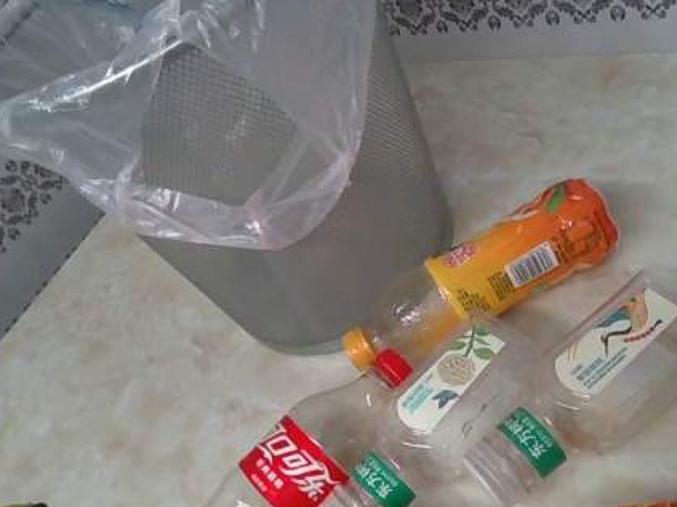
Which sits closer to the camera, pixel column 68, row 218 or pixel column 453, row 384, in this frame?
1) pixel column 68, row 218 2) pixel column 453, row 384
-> 2)
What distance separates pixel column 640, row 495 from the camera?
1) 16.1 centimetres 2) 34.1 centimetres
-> 2)
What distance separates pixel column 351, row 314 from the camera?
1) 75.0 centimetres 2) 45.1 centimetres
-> 2)
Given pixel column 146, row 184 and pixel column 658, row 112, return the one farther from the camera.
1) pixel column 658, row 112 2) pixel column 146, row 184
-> 1)
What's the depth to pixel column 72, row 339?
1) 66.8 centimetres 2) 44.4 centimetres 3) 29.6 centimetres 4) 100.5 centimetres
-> 1)
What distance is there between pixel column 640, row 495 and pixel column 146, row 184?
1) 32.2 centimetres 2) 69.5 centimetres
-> 1)
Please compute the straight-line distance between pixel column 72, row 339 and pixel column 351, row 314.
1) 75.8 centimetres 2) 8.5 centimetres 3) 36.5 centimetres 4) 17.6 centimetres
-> 3)
